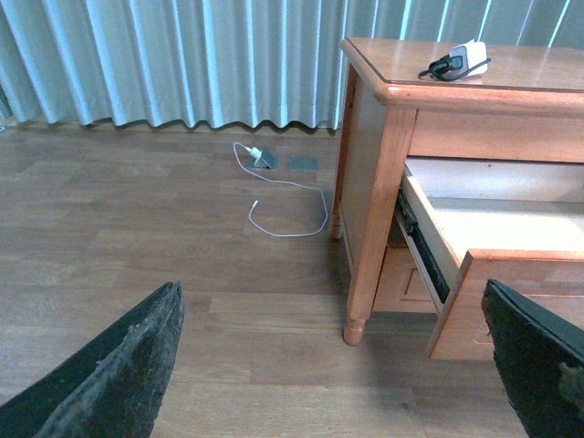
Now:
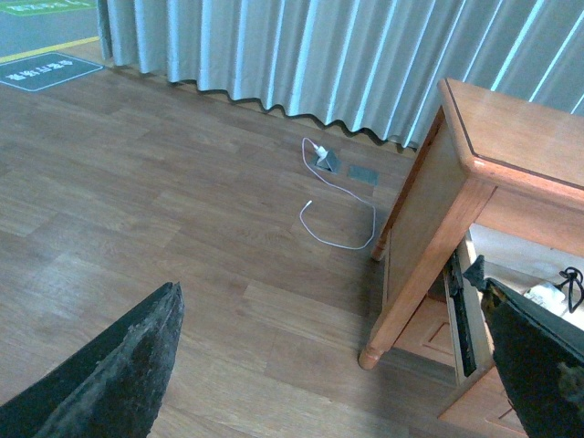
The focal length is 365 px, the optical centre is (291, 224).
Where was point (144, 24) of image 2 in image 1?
[38, 72]
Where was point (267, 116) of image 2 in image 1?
[194, 134]
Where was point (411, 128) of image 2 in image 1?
[336, 109]
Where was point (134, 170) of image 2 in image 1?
[62, 219]
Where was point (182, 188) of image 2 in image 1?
[120, 223]
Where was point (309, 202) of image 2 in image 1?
[255, 202]
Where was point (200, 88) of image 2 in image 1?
[117, 123]
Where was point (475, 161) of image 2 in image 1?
[389, 87]
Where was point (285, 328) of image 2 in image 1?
[260, 330]
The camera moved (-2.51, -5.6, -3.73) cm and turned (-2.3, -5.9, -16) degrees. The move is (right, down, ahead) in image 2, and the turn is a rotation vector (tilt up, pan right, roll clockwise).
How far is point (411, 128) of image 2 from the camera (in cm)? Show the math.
Match in image 1: (336, 109)
Lens distortion: small
With the camera's turn undone = (336, 109) rotated by (2.3, 5.9, 16) degrees = (409, 113)
Disparity in y = 113 − 128 = -15 px
Pixels from centre = 113 − 224 = -111 px
Depth = (focal length × move down − pixels from centre × move ahead) / disparity = (365 × (-5.6) − (-111) × (-3.73)) / (-15) = (-2044 − 414.03) / (-15) = -2458.03 / (-15) = 163.9 cm
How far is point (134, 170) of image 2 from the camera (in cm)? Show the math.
Match in image 1: (62, 219)
Lens distortion: small
With the camera's turn undone = (62, 219) rotated by (2.3, 5.9, 16) degrees = (122, 150)
Disparity in y = 150 − 170 = -20 px
Pixels from centre = 150 − 224 = -74 px
Depth = (focal length × move down − pixels from centre × move ahead) / disparity = (365 × (-5.6) − (-74) × (-3.73)) / (-20) = (-2044 − 276.02) / (-20) = -2320.02 / (-20) = 116.0 cm
